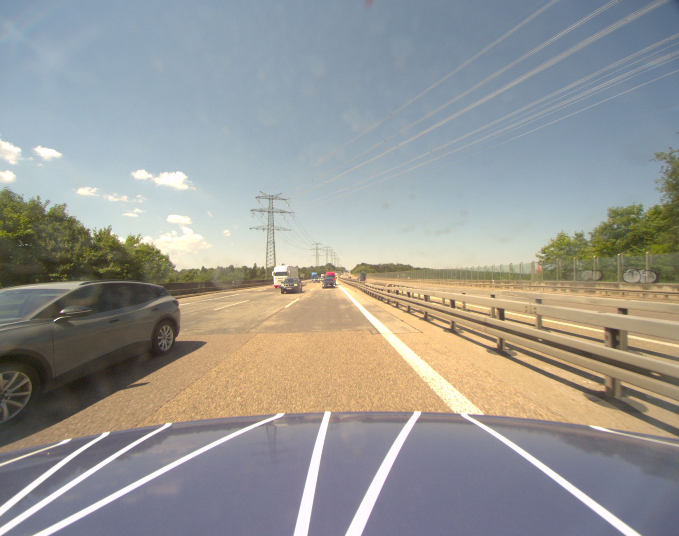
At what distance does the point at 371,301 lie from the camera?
1728 centimetres

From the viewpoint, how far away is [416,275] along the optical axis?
79783mm

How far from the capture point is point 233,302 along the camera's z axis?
62.9 ft

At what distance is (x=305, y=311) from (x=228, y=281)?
31063 millimetres

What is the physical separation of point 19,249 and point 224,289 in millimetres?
21232

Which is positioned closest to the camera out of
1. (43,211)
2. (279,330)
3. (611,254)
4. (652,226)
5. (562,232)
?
(279,330)

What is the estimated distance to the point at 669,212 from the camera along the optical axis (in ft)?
78.8

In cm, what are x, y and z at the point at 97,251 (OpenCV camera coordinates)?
(-2062, -138, 2165)

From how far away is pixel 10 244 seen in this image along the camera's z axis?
1815cm

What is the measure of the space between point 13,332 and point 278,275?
41.5 metres

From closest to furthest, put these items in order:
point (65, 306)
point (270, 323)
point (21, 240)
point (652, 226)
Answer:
point (65, 306) → point (270, 323) → point (21, 240) → point (652, 226)

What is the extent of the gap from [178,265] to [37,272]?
14221 millimetres

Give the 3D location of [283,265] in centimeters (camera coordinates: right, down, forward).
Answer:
(-997, -33, 4588)

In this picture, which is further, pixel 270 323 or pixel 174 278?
pixel 174 278

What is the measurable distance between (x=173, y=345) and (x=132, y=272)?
75.7 feet

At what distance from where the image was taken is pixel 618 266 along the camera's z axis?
2419cm

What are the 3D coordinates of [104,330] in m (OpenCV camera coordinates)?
(-3.69, 0.98, 3.93)

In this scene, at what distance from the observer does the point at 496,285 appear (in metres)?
39.3

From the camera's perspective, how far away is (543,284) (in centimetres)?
3216

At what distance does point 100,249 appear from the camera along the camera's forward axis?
2236 centimetres

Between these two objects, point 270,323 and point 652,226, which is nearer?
point 270,323

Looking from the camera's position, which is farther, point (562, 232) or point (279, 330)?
point (562, 232)

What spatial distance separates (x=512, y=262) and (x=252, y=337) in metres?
40.3
